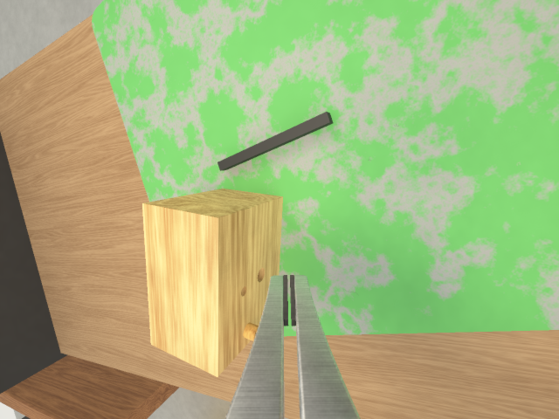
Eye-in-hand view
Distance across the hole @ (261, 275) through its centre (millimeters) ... 14
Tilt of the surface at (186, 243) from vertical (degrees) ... 90
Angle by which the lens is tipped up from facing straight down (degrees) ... 29
